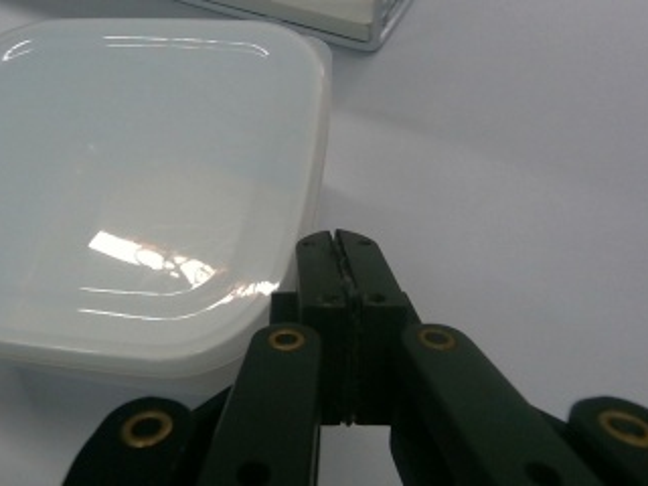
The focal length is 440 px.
For this image, is the camera closer to the surface at (545, 385) or not, when compared with the surface at (395, 389)?
A) Yes B) No
B)
Can you tell how far the surface at (644, 351) is from the camera?
A) 105 mm B) 236 mm C) 158 mm
C)
Estimate, in the real 3D scene, the distance from the surface at (446, 205) to the surface at (545, 385).
A) 107 mm B) 76 mm
B)
What's the distance from my viewpoint to the surface at (584, 363)?
A) 45 mm B) 84 mm C) 156 mm
C)
